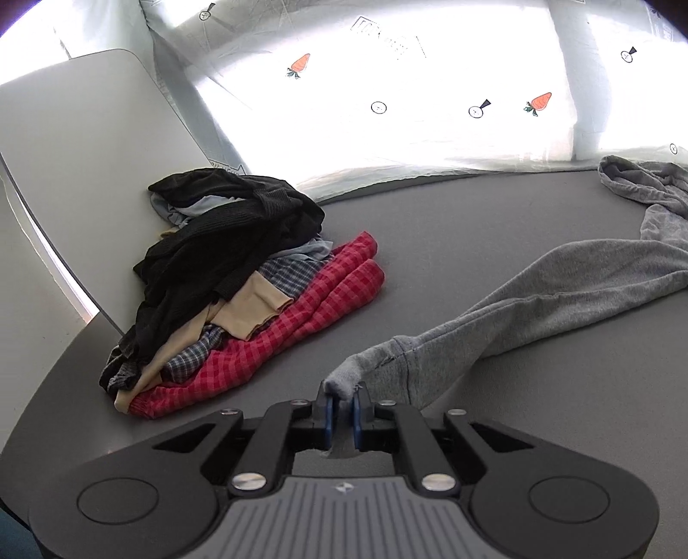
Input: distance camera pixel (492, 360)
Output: 24.8 centimetres
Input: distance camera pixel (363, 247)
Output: 39.7 centimetres
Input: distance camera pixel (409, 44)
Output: 42.0 centimetres
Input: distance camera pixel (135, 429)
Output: 31.3 centimetres
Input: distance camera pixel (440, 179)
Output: 59.3 centimetres
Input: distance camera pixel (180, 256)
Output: 38.3 centimetres
